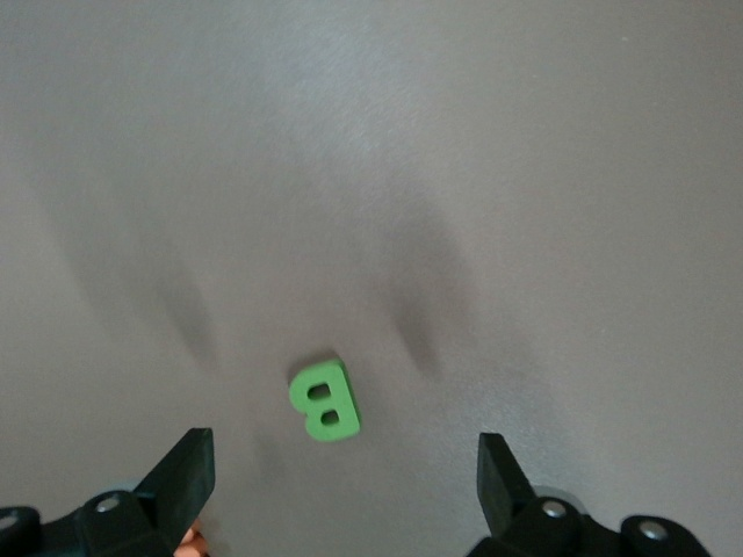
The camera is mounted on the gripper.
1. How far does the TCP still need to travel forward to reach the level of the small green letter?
~27 millimeters
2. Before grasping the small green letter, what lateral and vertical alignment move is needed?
13 millimeters left and 13 millimeters up
